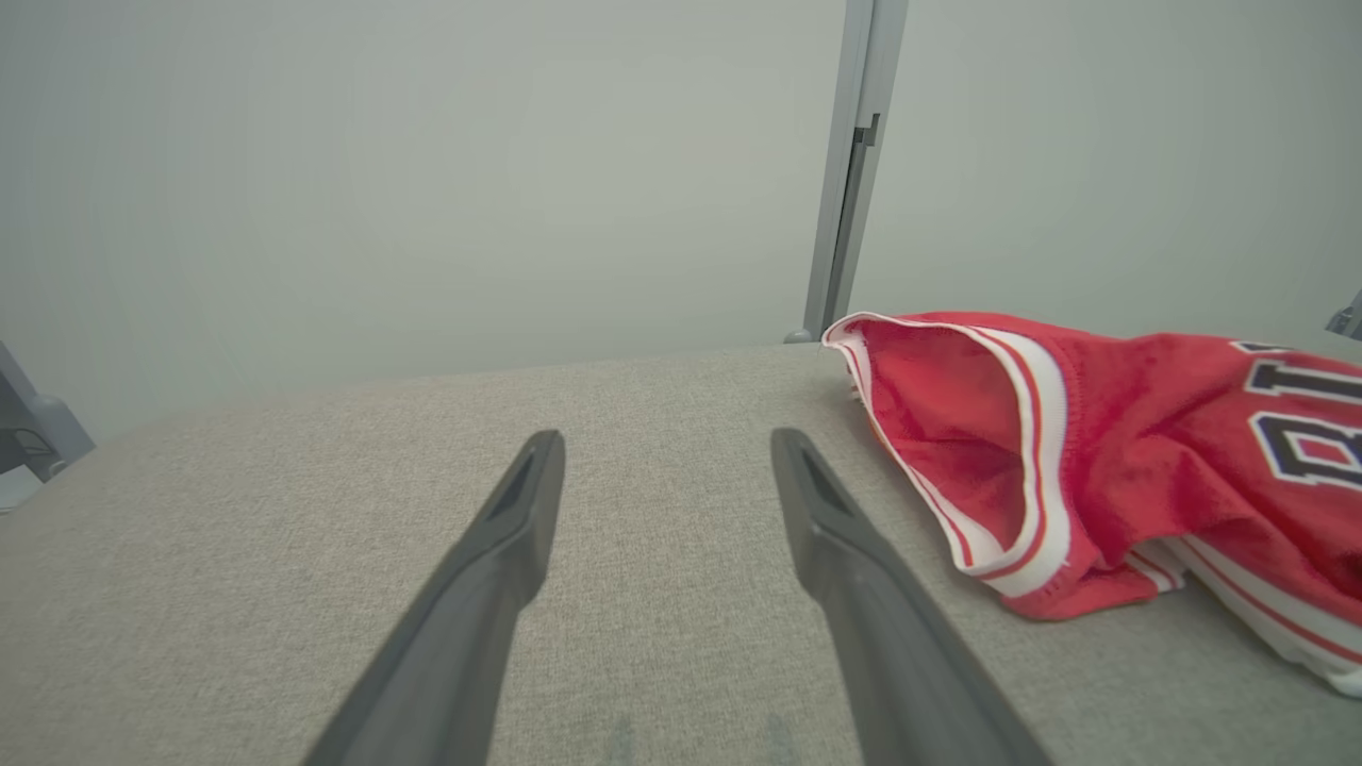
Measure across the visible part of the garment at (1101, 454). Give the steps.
Real span ≈ 10.9 cm
Endpoints: (1079, 614), (1117, 339)
Span in the image = √((1117 − 1079)² + (614 − 339)²) = 278 px
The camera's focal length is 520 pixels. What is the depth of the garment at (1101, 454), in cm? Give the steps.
Depth = focal length × real span ÷ span in the image = 520 × 10.9 ÷ 278 = 20.4 cm
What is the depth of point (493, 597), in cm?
7.0
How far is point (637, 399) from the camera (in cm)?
33.9
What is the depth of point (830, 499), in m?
0.086
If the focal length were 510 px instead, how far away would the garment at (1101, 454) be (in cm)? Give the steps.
Depth = focal length × real span ÷ span in the image = 510 × 10.9 ÷ 278 = 20.0 cm
